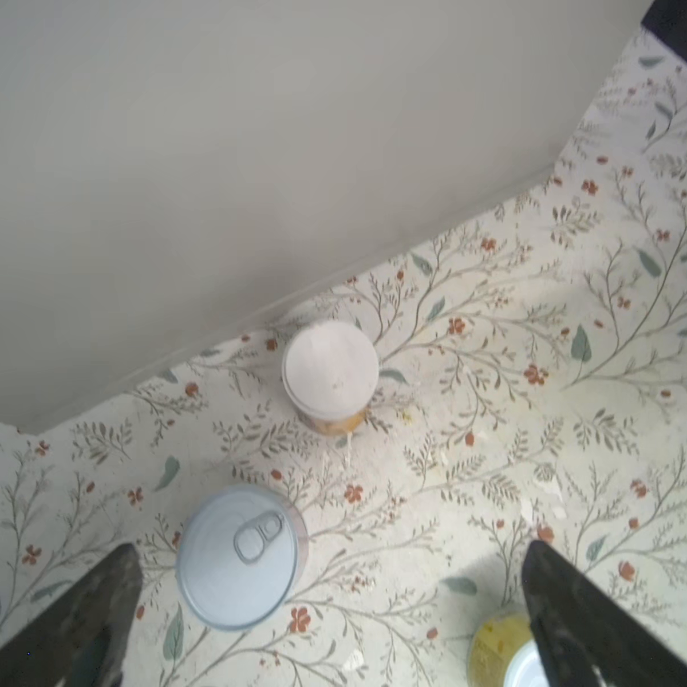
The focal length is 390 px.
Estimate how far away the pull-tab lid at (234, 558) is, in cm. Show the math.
True size: about 7.4 cm
Opposite edges: (179, 588), (293, 528)
Apparent size = sqrt((293 - 179)^2 + (588 - 528)^2) = 129 px
Depth = focal length * true size / apparent size = 390 * 7.4 / 129 = 22.4 cm
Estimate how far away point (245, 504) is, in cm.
24.5
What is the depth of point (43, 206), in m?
0.174
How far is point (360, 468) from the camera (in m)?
0.308
